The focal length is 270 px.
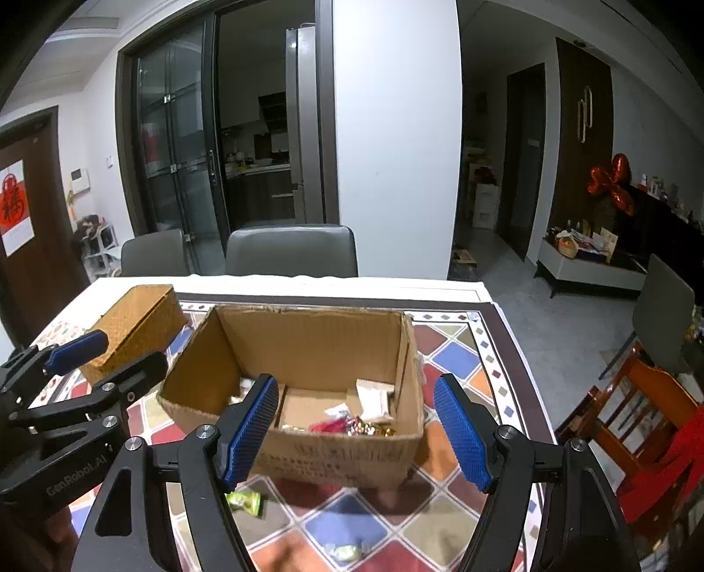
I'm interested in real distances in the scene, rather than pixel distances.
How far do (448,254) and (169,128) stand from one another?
6.191 ft

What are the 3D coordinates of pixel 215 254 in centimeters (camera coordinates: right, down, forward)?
(-96.4, -33.6, 166.6)

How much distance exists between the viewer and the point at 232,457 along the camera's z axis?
64 mm

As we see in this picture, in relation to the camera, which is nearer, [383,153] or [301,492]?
[301,492]

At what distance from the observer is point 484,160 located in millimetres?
2966

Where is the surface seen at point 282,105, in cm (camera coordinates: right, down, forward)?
(-93.5, -250.1, 268.5)

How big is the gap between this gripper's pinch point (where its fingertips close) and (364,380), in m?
0.226

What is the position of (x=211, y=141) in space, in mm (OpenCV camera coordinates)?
(-828, -928, 1189)

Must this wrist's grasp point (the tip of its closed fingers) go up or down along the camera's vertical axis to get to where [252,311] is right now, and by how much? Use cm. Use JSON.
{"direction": "up", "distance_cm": 2.7}

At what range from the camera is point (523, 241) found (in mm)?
2387

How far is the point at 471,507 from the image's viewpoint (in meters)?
0.221

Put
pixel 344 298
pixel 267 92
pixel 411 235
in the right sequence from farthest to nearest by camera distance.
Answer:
pixel 267 92, pixel 411 235, pixel 344 298

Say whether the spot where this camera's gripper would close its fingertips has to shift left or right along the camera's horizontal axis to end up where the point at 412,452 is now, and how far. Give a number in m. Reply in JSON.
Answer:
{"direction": "right", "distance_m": 0.042}

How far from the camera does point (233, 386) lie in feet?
1.097

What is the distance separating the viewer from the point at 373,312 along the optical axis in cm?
28.6

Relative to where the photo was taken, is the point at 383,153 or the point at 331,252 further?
the point at 383,153

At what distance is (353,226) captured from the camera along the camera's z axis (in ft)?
4.422

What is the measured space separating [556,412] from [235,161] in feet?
14.064

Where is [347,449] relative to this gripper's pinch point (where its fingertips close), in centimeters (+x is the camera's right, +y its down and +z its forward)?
(-0.7, 7.1, 4.9)

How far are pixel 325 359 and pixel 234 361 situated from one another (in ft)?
0.432

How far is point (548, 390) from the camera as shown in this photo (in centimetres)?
114.0

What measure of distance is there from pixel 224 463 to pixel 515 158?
3.487 meters

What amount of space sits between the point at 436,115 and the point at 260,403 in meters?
1.325

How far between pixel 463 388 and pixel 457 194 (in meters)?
1.106

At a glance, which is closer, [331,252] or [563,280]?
[331,252]

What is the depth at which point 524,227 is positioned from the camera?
2363 mm

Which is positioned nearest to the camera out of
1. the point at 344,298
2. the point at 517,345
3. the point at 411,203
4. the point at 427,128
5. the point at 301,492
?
the point at 301,492
